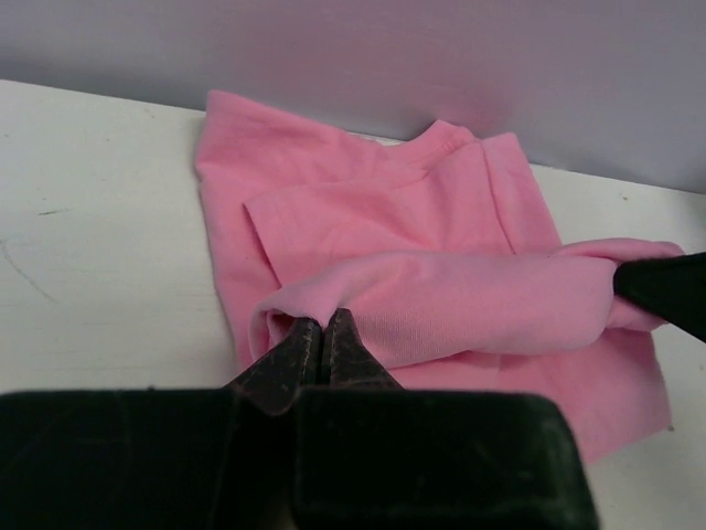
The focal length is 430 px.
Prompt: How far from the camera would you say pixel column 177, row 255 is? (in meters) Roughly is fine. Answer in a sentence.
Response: The camera sees pixel column 177, row 255 at a depth of 0.22 m.

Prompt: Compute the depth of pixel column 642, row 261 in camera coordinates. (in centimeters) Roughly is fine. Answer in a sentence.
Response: Along the camera's viewing axis, pixel column 642, row 261 is 21 cm out.

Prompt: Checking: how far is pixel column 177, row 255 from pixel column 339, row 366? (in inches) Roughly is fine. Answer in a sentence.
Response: The actual distance between pixel column 177, row 255 and pixel column 339, row 366 is close to 6 in.

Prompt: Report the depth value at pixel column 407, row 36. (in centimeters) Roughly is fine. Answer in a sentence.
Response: Looking through the camera, pixel column 407, row 36 is about 25 cm away.

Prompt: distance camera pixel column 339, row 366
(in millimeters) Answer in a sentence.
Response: In camera coordinates, pixel column 339, row 366 has a depth of 93 mm.

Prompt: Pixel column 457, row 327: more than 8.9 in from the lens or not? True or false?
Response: false

